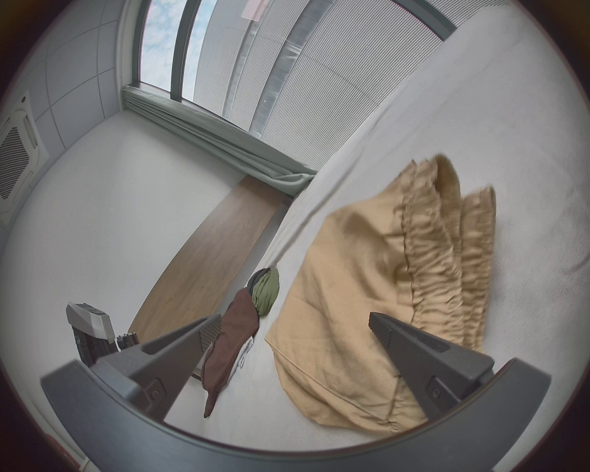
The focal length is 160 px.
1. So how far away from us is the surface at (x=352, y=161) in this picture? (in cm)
Approximately 46.8 cm.
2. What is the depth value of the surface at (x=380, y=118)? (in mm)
Approximately 453 mm.
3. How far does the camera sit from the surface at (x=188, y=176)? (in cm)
Approximately 109.9 cm.
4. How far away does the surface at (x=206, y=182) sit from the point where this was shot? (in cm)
Approximately 115.0 cm.
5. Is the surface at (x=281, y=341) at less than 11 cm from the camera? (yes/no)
No.
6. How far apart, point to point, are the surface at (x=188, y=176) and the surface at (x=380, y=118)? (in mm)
Approximately 1341 mm.
